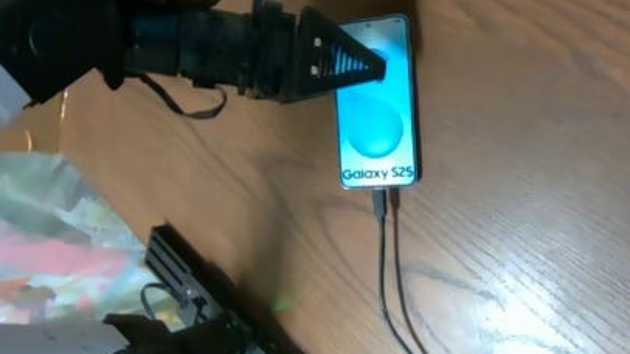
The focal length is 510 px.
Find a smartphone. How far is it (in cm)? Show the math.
Position in the image: (377, 104)
Edge pixels: (371, 19), (381, 186)
Apparent size = sqrt((381 - 371)^2 + (186 - 19)^2) = 167 px
True size ≈ 14.6 cm
Depth = focal length * true size / apparent size = 510 * 14.6 / 167 = 44.6 cm
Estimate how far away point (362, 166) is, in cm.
45.0
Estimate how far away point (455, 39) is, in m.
0.406
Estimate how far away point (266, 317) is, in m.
0.579
